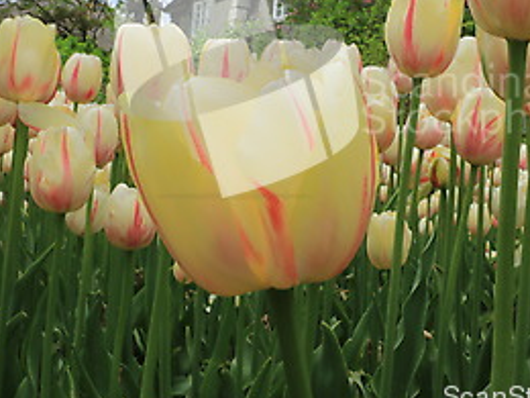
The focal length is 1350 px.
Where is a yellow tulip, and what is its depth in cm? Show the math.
Pixel: (255, 172)
Edge pixels: (123, 139), (372, 203)
Size in pixels = √((372 - 123)² + (203 - 139)²) = 257 px
Physical size ≈ 7.1 cm
Distance from the camera = focal length × physical size / size in pixels = 1350 × 7.1 / 257 = 37.3 cm
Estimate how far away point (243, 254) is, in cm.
37.5
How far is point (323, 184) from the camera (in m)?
0.376
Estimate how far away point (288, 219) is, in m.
0.375
